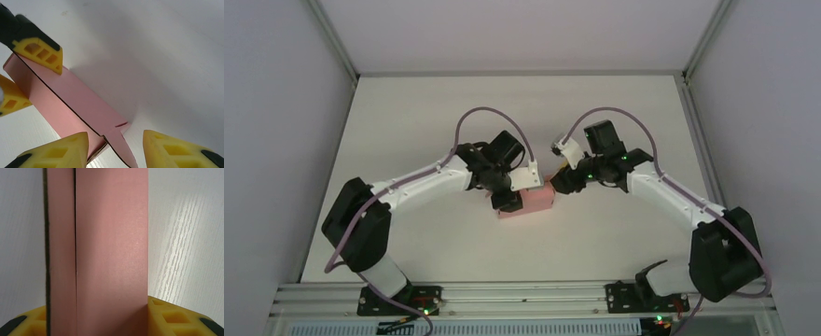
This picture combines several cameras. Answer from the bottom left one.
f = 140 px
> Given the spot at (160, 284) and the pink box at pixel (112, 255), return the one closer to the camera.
the pink box at pixel (112, 255)
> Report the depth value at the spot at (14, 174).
approximately 17.2 cm
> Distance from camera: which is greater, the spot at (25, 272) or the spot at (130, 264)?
the spot at (25, 272)
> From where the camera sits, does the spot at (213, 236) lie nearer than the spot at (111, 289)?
no
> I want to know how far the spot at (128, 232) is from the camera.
approximately 7.8 cm
